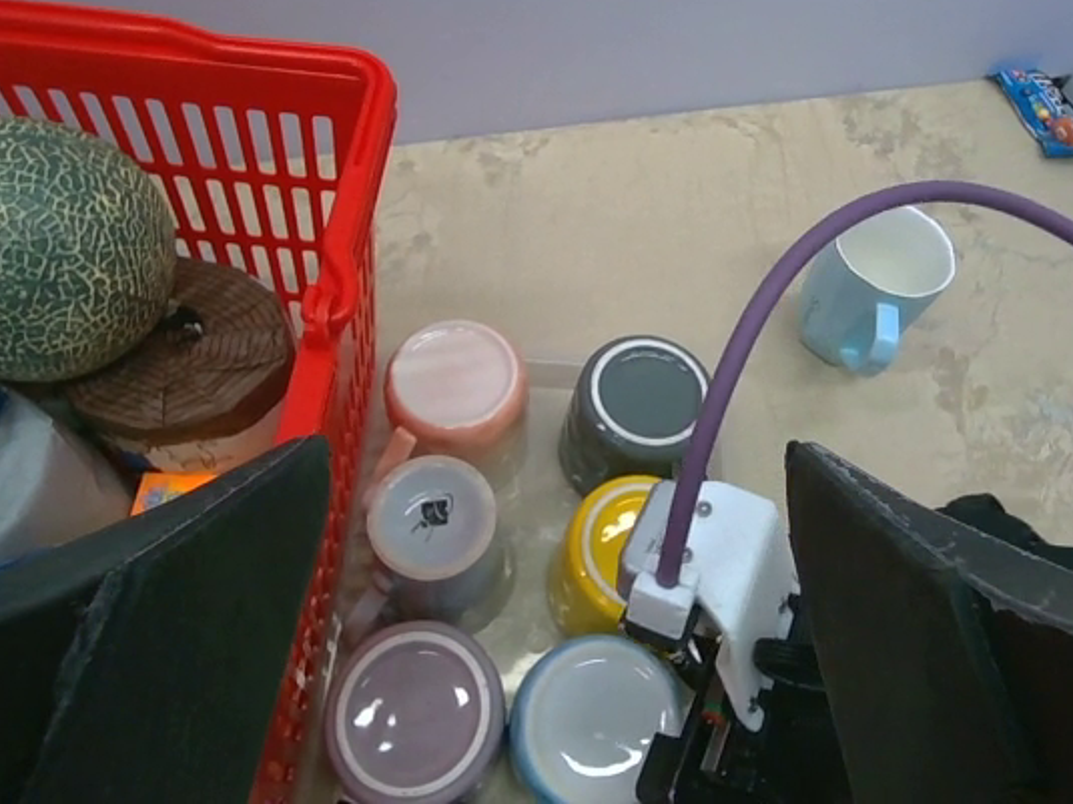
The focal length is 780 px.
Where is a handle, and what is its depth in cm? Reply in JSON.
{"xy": [863, 361], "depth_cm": 50.4}
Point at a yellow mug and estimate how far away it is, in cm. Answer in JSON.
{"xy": [588, 604], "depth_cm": 40.7}
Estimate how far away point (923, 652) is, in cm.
8.8
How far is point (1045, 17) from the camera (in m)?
0.756
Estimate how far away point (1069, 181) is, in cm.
73.8
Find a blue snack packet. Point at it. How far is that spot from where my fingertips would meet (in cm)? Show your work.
Where the fingertips would meet: at (555, 458), depth ≈ 14.8 cm
Blue snack packet: at (1047, 113), depth ≈ 75.6 cm
Forward = object depth - fingertip depth = 75.6 - 14.8 = 60.8 cm
Right of the fingertips ≈ 44.7 cm
Down from the fingertips ≈ -23.5 cm
Straight-line distance = √(forward² + right² + down²) = √(60.8² + 44.7² + (-23.5)²) = 79.0 cm
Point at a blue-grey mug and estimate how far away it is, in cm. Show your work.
Position in the image: (887, 277)
Edge pixels: (819, 356), (924, 215)
Span in pixels = √((924 - 819)² + (356 - 215)²) = 176 px
True span ≈ 12.3 cm
Distance from the camera = focal length × true span / span in pixels = 780 × 12.3 / 176 = 54.5 cm
